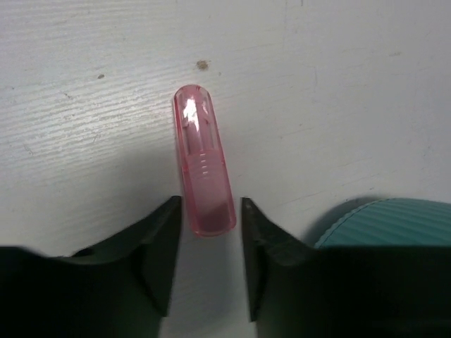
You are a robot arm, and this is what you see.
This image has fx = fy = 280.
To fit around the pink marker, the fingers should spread 0.025 m.
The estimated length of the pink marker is 0.085 m.
